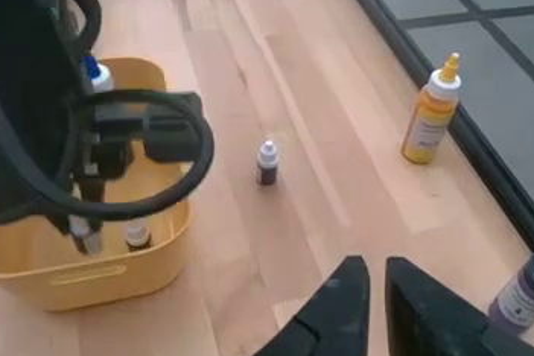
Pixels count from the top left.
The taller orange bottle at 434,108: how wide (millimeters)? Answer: 37 millimeters
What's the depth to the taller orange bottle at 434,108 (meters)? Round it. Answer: 0.45 meters
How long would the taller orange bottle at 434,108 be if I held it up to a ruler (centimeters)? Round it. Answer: 11 centimeters
